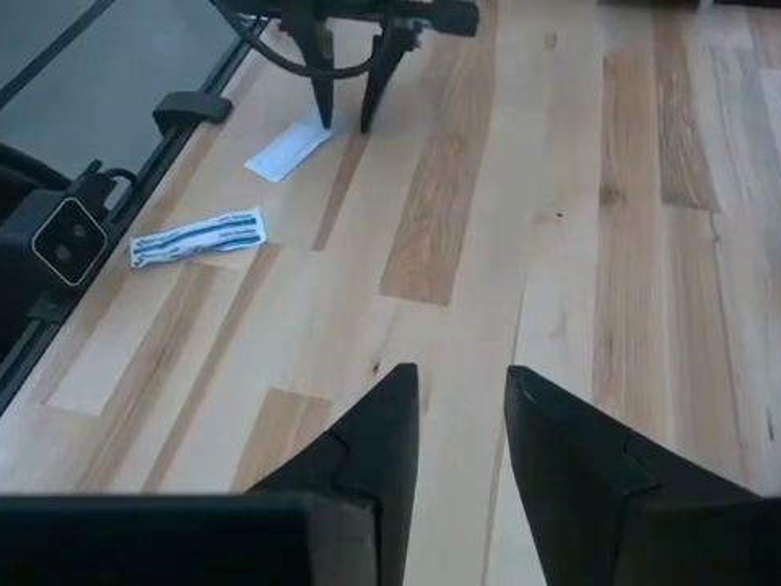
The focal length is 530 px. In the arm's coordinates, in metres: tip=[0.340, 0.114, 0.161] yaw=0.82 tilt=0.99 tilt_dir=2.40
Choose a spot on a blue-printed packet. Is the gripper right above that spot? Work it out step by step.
Blue-printed packet: pixel (233, 230)
Going straight down, the gripper lands at: (443, 546)
Error right in the picture ≈ -0.133 m
Error up in the picture ≈ 0.189 m
Picture right, in the arm's axes = (cos(yaw), sin(yaw)) = (cos(0.82), sin(0.82)) = (0.682, 0.731)
Picture up, in the arm's axes = (-sin(yaw), cos(yaw)) = (-0.731, 0.682)
Move = error right * picture right + error up * picture up = -0.133 * (0.682, 0.731) + 0.189 * (-0.731, 0.682) = (-0.229, 0.032) m
Goal = tip + move = (0.340, 0.114) + (-0.229, 0.032) = (0.111, 0.146) m
Distance to move = sqrt((-0.229)^2 + 0.032^2) = 0.231 m
Lined up (within 0.02 m)? 0.231 >= 0.02, so no
